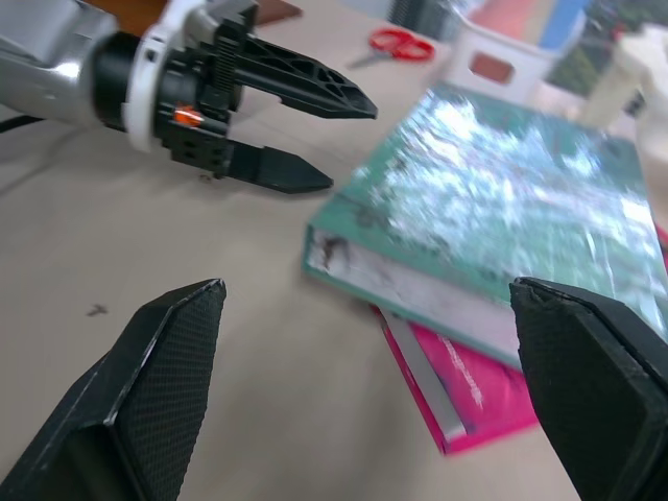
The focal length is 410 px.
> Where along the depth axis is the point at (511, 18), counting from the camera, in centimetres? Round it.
36 cm.
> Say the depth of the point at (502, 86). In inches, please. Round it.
14 in.
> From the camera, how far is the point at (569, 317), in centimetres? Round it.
7 cm.
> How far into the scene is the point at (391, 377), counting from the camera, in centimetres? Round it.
20 cm.
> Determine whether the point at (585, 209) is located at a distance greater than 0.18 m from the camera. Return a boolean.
True
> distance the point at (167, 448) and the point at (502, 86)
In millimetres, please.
396 mm.
